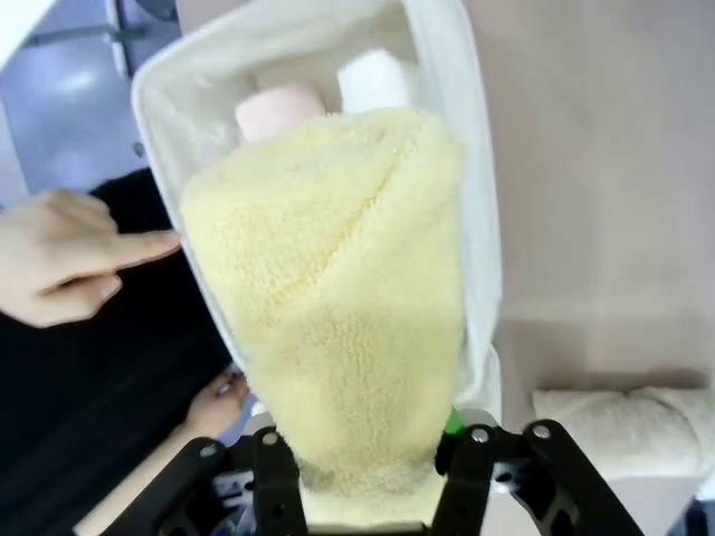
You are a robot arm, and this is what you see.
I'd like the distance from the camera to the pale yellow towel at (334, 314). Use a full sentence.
The range from the camera to the pale yellow towel at (334, 314) is 8.9 cm.
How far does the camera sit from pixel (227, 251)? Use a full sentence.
The z-distance from the camera to pixel (227, 251) is 8.6 cm.
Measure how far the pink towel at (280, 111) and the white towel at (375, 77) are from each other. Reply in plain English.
Straight-line distance, the pink towel at (280, 111) to the white towel at (375, 77): 8.3 cm.
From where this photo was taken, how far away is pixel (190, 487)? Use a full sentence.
The depth at pixel (190, 487) is 8.7 cm.
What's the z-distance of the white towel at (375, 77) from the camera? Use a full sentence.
The range from the camera to the white towel at (375, 77) is 24.2 cm.
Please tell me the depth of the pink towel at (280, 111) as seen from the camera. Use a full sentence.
In camera coordinates, the pink towel at (280, 111) has a depth of 28.8 cm.
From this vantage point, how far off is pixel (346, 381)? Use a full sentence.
Measured from the camera, pixel (346, 381) is 9.6 cm away.
